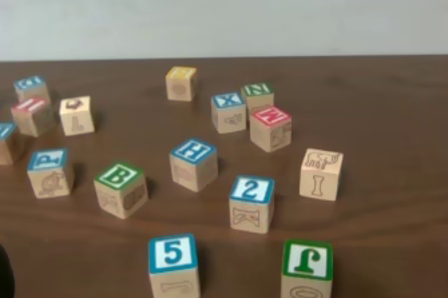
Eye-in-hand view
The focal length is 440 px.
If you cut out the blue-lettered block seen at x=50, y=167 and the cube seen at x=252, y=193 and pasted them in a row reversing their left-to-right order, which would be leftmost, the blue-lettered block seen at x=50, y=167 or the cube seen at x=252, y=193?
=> The cube.
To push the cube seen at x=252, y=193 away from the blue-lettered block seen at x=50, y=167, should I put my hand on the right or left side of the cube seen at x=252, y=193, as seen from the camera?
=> Left.
